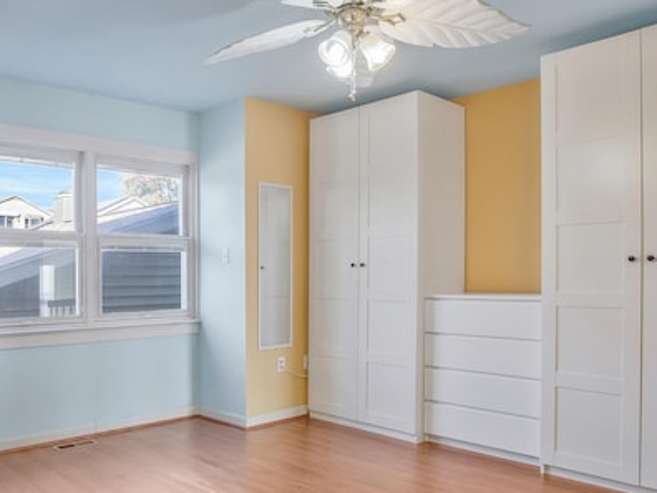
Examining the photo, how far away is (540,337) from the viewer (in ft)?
11.4

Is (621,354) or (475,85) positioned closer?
(621,354)

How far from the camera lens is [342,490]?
3.12 m

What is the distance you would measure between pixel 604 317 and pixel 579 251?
36 cm

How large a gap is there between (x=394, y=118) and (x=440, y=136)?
35 centimetres

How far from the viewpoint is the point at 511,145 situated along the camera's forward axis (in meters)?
4.12

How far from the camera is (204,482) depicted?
10.6ft

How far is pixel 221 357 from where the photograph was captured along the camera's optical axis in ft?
14.9

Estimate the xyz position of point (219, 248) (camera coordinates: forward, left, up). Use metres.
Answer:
(4.57, 0.84, -0.01)

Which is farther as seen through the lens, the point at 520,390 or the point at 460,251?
the point at 460,251

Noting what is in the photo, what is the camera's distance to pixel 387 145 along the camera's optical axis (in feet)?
13.7

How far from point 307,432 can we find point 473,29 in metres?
2.97

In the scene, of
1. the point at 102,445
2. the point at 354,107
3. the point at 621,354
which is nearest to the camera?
the point at 621,354

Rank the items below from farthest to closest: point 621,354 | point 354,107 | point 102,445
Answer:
point 354,107
point 102,445
point 621,354

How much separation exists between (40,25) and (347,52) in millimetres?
1706

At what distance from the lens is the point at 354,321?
4367mm

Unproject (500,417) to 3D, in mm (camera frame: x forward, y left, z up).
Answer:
(3664, -1027, -1027)

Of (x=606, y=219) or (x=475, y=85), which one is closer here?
(x=606, y=219)

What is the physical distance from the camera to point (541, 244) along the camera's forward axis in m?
3.62

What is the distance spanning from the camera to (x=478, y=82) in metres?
4.05

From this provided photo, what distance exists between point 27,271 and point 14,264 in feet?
0.31

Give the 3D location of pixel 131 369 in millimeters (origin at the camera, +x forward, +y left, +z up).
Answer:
(4338, 1448, -902)

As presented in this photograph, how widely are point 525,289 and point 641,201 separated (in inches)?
44.8
